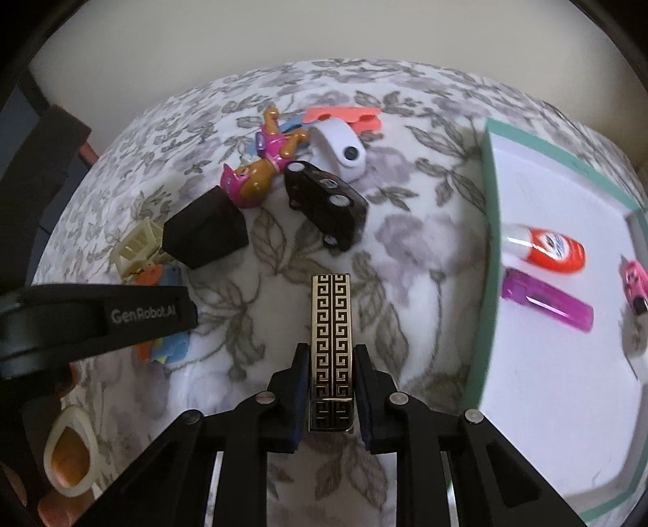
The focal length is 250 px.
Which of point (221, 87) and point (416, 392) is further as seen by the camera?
point (221, 87)

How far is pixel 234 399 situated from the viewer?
0.128 metres

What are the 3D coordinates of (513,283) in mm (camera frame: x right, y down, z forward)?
(104, -1, 112)

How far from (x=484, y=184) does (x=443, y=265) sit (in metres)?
0.086

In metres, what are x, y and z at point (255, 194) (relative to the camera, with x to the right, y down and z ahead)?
(-0.049, -0.061, 0.155)

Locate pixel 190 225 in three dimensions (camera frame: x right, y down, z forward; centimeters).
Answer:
(-8.6, -3.8, 13.5)

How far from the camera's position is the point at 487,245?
0.448 feet

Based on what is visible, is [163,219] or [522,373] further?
[163,219]

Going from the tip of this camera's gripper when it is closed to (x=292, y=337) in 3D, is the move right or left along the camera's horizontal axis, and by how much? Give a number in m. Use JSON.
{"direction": "left", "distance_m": 0.021}

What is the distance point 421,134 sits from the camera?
184 mm

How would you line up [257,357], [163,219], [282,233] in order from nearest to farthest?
[257,357]
[282,233]
[163,219]

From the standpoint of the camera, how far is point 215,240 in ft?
0.485

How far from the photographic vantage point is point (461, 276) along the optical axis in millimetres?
133

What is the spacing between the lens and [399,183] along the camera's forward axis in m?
0.166

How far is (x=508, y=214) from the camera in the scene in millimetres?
139

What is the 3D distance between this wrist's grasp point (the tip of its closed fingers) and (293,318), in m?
0.030

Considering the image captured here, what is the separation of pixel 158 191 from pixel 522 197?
362mm

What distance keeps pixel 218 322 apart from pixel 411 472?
139 millimetres

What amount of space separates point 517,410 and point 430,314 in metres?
0.079

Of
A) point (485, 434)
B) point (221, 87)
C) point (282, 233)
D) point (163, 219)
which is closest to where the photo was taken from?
point (485, 434)

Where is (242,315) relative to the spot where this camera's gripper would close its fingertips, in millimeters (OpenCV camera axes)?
(-54, -18, 18)

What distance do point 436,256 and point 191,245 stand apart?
0.155m

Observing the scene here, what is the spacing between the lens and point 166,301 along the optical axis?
119mm

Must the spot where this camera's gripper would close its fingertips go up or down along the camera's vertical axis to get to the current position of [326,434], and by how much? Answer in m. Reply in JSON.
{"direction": "down", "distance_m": 0.041}

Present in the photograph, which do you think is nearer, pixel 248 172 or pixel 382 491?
pixel 382 491

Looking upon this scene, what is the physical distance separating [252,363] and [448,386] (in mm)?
110

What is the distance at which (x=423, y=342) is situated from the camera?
12.4 cm
